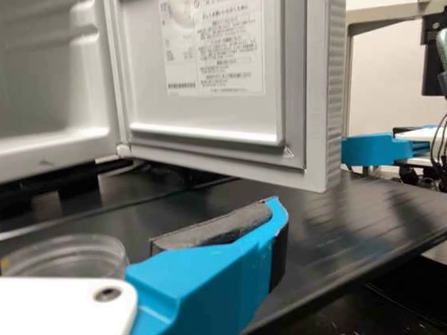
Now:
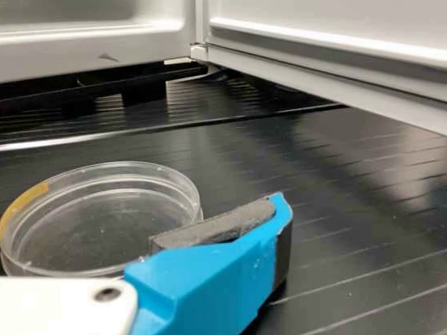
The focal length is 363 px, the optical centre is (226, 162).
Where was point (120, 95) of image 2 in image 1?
[56, 192]
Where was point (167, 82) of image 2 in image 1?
[99, 177]
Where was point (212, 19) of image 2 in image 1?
[131, 125]
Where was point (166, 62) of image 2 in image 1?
[97, 161]
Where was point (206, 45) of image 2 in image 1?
[129, 144]
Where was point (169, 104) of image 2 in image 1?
[102, 194]
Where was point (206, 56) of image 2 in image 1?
[130, 152]
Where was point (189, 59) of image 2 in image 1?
[117, 156]
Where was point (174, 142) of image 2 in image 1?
[106, 221]
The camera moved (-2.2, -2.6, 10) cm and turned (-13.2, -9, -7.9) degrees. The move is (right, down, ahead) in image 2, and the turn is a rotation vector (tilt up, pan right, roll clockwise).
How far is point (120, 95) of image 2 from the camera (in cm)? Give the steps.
In image 1: (56, 192)
Lens distortion: small
Without the rotation = (56, 192) rotated by (13.2, 9, 7.9) degrees = (123, 90)
Disparity in y = 90 − 95 = -5 px, too small to triangulate
Depth ≈ 43.5 cm
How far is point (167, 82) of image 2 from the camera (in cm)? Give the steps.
In image 1: (99, 177)
Lens distortion: small
Without the rotation = (99, 177) rotated by (13.2, 9, 7.9) degrees = (163, 80)
Disparity in x = 163 − 167 = -4 px, too small to triangulate
Depth ≈ 49.0 cm
